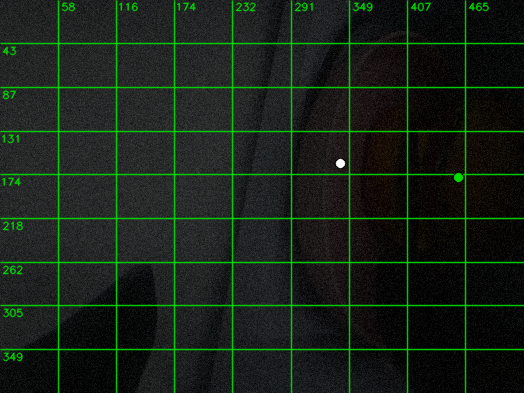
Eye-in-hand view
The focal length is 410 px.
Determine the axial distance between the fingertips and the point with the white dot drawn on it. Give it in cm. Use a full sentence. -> Along the tool axis, the point with the white dot drawn on it sits beyond the tool tip by 15.0 cm.
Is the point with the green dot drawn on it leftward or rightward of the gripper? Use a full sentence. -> The point with the green dot drawn on it lies to the gripper's right.
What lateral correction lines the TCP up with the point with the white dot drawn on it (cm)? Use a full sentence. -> The lateral offset of the point with the white dot drawn on it from the gripper fingertips is 5.4 cm right.
